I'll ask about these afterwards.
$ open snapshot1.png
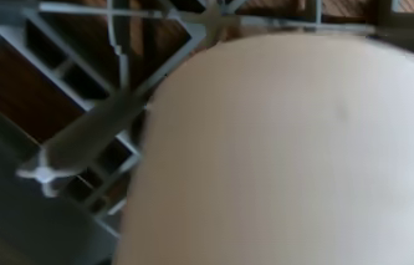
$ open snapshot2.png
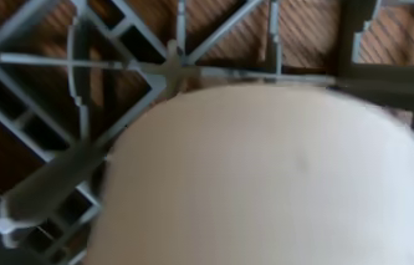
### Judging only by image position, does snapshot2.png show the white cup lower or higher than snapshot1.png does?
Lower

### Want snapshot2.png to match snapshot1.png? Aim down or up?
Down

